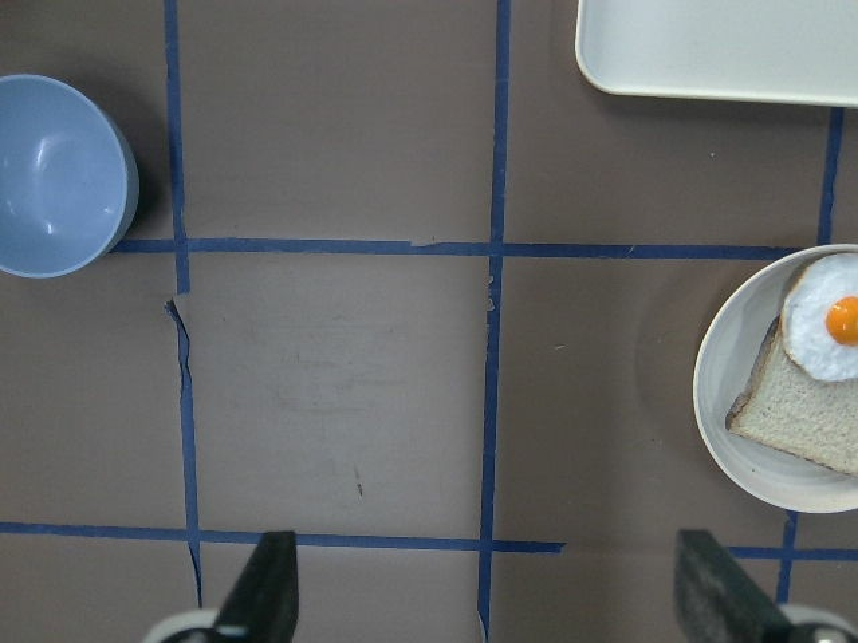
So in this frame, is the gripper off to the left or the right of the bread?
=> Left
If the robot moves its gripper to the left, does the gripper head toward the egg? Reply YES or NO.
=> NO
To put the bread at the egg, which way in the frame must it move? Answer with up or down.
=> Up
Would the fingertips stop short of the bread with the gripper advancing 9 inches? Reply YES or NO.
=> YES
If the gripper moves 5 inches straight forward, do its fingertips overshoot the position level with the egg? Reply YES or NO.
=> NO
